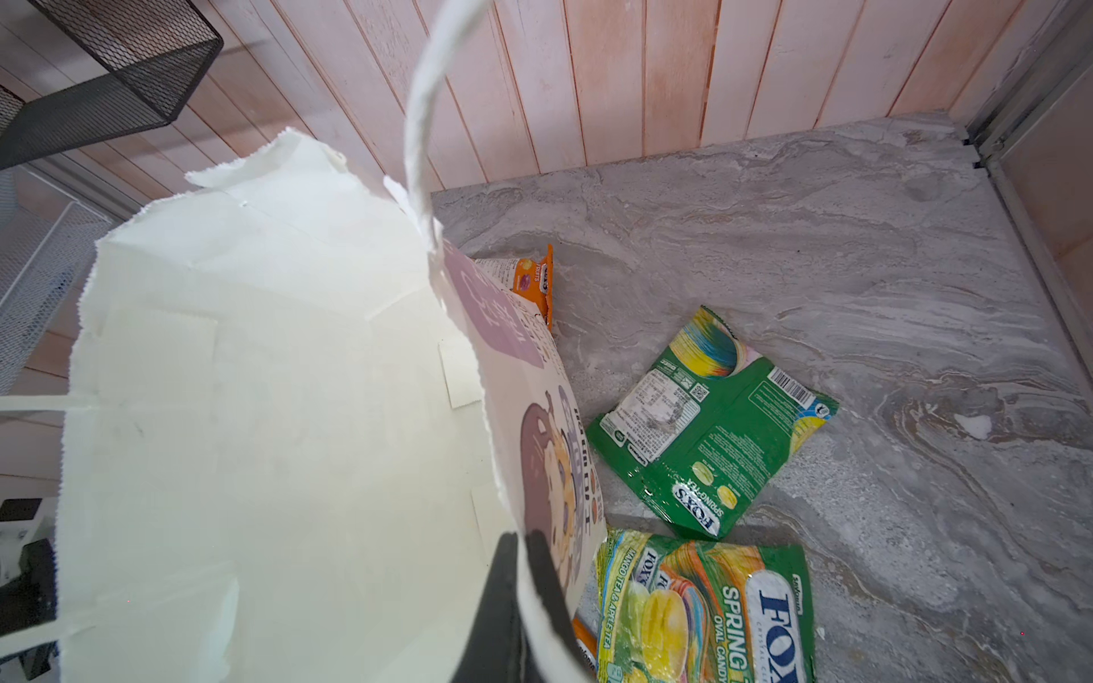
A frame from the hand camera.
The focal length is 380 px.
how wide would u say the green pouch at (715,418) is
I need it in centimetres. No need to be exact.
Approx. 16 centimetres.

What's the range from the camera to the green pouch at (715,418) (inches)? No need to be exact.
Approx. 13 inches.

